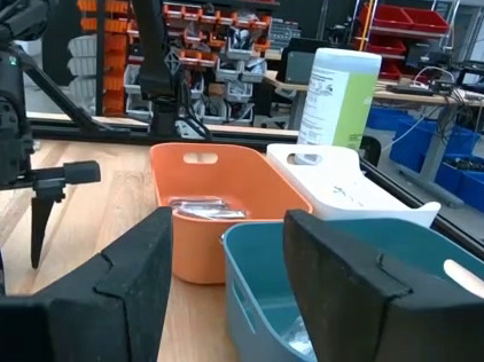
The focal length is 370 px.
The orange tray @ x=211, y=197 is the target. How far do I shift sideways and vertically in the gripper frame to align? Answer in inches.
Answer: right by 0.8, down by 7.4
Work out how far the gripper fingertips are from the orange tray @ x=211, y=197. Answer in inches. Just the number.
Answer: 16.9
